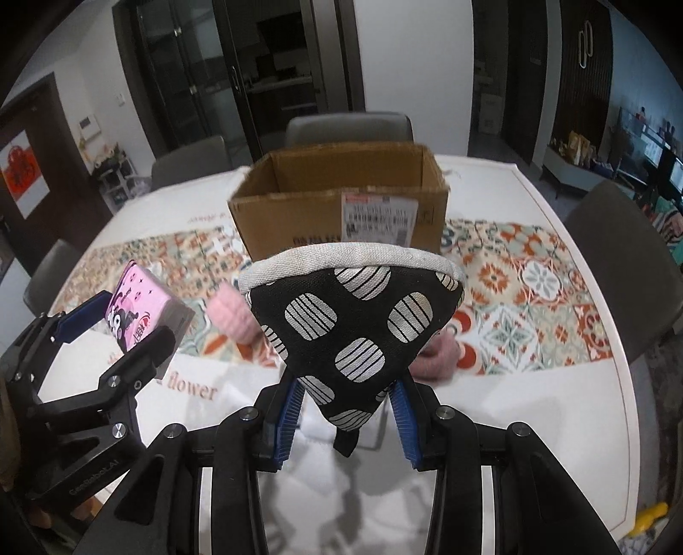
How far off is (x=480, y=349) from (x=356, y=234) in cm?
19.8

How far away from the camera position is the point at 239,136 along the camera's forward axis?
1.450m

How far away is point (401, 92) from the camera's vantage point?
105.3 cm

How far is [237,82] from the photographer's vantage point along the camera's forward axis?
109.1cm

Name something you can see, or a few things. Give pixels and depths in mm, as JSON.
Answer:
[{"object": "patterned tablecloth", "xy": [534, 299], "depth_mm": 311}, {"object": "open cardboard box", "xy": [299, 214], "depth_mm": 260}, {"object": "black oven mitt", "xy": [354, 320], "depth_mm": 91}]

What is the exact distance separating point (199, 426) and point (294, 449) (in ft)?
0.413

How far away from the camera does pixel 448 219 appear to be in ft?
1.420

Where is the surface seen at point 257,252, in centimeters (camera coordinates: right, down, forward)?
(-10.8, -5.1, 30.9)

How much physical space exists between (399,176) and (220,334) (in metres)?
0.340

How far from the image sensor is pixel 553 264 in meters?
0.344

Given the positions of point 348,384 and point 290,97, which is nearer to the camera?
point 348,384

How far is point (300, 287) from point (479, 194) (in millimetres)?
538

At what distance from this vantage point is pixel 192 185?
2.279 ft

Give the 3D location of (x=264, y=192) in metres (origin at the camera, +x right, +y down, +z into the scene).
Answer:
(-0.115, -0.144, 0.340)

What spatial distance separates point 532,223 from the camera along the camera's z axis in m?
0.412

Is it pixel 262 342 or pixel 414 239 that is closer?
pixel 414 239

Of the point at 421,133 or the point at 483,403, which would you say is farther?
the point at 421,133

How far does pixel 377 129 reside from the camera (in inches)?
23.99
